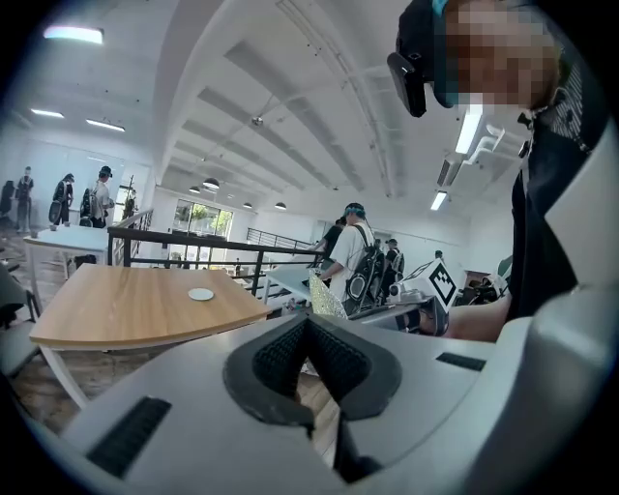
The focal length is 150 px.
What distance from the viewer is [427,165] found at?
2511mm

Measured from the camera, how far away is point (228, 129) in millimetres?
3022

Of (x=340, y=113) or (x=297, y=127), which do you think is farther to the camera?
(x=297, y=127)

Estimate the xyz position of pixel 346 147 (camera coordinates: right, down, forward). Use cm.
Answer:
(100.8, -236.1, 309.3)

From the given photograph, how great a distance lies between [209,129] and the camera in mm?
2976

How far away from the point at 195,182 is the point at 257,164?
12.102ft

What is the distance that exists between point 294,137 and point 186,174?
5.58 metres

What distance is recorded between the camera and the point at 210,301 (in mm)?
732

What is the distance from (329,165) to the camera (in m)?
4.35

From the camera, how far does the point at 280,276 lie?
162.8 centimetres

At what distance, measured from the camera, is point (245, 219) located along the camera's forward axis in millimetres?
7532

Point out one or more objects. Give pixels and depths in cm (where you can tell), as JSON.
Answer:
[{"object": "small white plate", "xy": [201, 293], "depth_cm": 77.1}, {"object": "black railing", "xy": [184, 249]}, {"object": "light wooden table", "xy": [126, 311]}]

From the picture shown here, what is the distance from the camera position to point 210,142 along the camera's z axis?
3.46 meters

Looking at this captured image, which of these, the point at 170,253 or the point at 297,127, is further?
the point at 170,253

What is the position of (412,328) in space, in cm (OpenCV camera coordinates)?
(14.6, 11.4, 15.6)

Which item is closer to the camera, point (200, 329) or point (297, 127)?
point (200, 329)

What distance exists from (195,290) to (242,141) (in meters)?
4.58

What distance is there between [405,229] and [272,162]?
5289 mm
